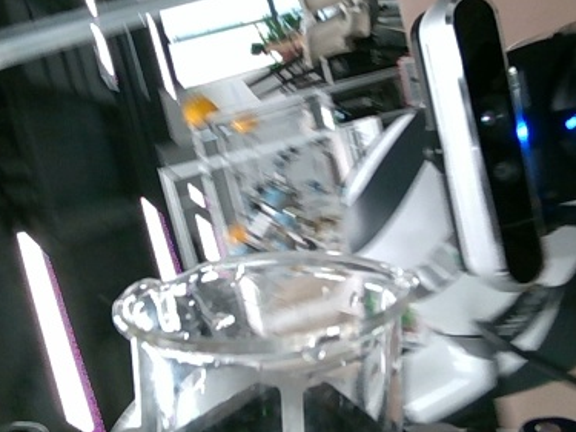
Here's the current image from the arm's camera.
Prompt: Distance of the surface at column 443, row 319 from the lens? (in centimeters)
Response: I'd say 31.7cm.

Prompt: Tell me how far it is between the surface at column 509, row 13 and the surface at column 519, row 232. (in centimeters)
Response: Around 58.0cm, point to point.

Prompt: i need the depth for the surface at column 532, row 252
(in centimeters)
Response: Maybe 20.8cm.

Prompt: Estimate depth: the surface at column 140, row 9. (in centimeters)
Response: I'd estimate 126.5cm.

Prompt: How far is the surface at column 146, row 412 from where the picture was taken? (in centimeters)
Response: Maybe 10.6cm.

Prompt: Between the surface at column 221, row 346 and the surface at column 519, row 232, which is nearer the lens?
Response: That's the surface at column 221, row 346.

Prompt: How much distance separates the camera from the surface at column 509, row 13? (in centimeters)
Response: 69.2cm.

